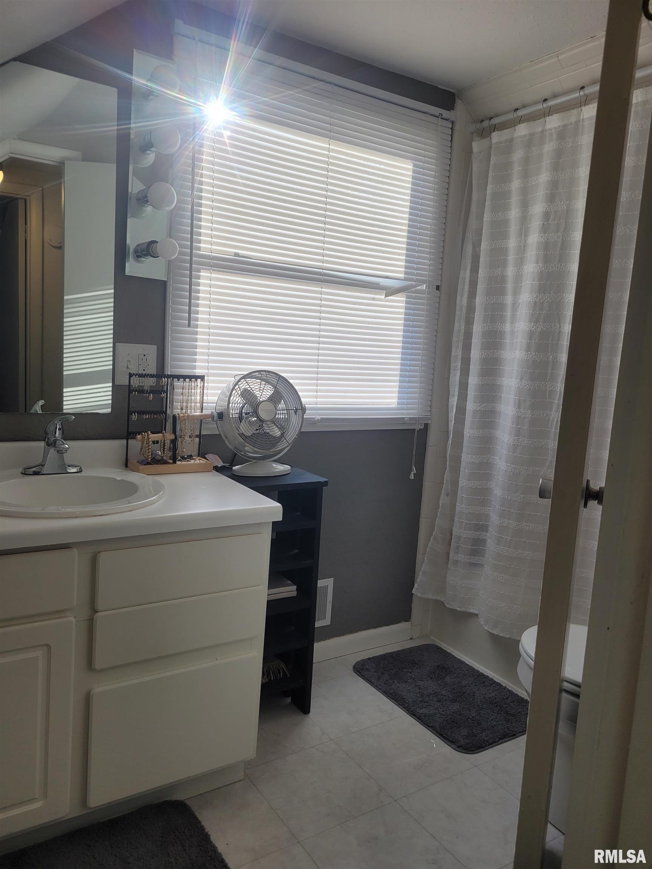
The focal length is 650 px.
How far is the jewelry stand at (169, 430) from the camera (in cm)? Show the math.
Opposite edges: (168, 374), (168, 474)
Real span ≈ 30.2 cm
Apparent span = 474 - 374 = 100 px
Depth = focal length · real span / apparent span = 650 · 30.2 / 100 = 196.3 cm
